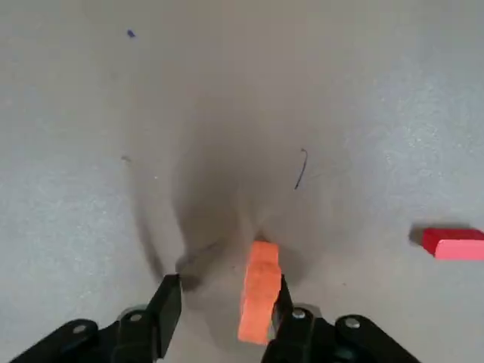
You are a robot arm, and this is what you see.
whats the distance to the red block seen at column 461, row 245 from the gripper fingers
122 millimeters.

